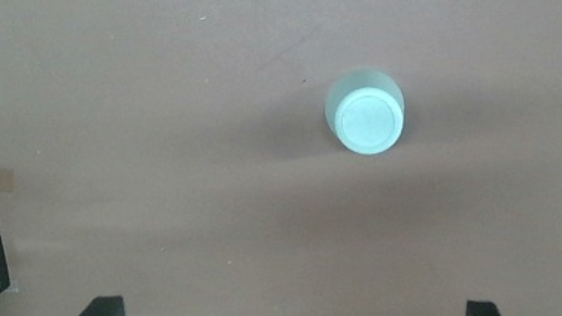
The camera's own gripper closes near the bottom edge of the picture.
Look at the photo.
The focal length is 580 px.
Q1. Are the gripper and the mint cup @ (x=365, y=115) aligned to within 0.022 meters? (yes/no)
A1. no

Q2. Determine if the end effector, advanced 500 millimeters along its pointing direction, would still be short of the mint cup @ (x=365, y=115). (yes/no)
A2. no

